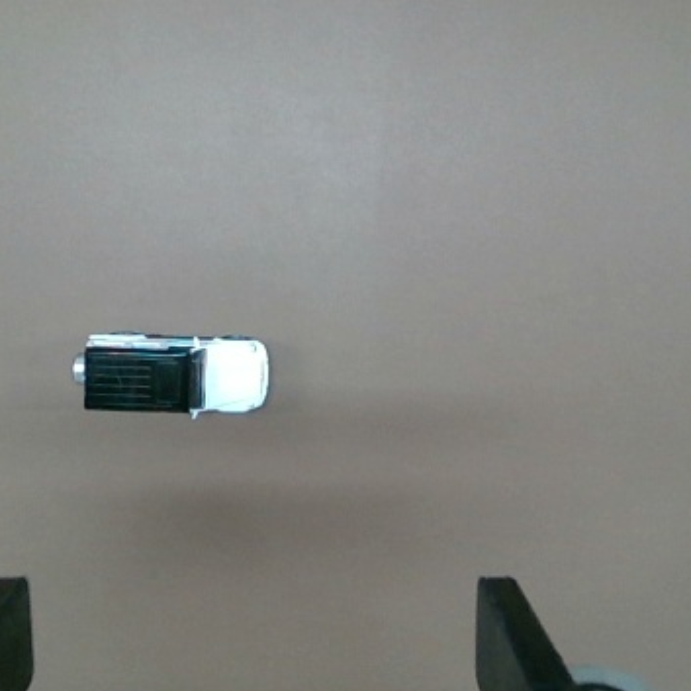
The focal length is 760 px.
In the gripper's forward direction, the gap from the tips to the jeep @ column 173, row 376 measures 0.34 m.
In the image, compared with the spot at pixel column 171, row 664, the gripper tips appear higher.
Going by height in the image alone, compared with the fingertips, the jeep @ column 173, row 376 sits higher.
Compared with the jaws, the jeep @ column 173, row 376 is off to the left.
